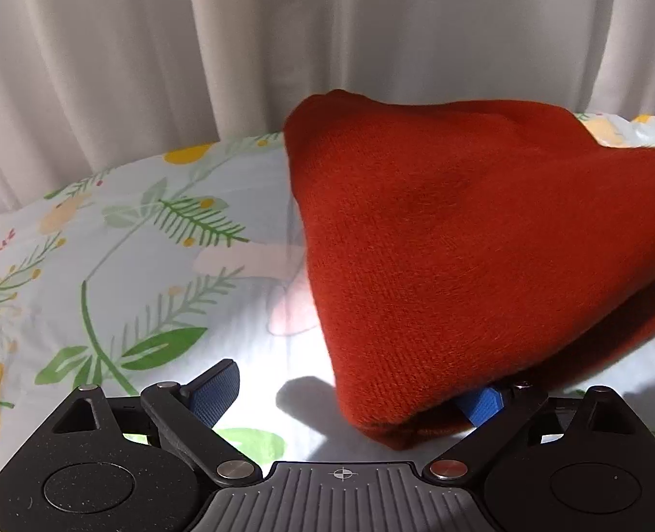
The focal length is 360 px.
the point at x=542, y=406 depth (from camera) (millimetres):
79
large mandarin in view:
False.
the point at x=191, y=73 or the point at x=640, y=391 farther away:
point at x=191, y=73
